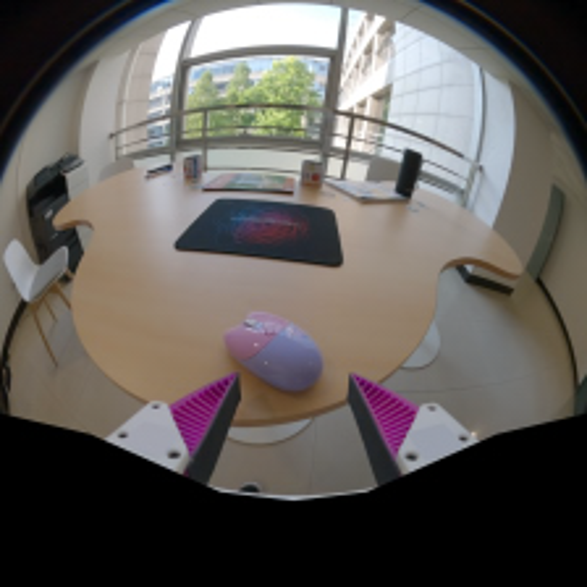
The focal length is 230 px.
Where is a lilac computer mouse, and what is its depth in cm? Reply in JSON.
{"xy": [273, 349], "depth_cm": 20.0}
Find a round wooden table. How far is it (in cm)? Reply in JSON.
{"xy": [158, 302], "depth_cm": 26.5}
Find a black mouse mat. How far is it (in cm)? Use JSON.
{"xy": [263, 231], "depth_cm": 42.1}
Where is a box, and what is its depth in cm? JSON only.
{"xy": [192, 169], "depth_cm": 67.5}
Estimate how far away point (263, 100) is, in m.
1.442
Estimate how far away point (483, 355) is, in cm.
115.3
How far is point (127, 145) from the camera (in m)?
1.663
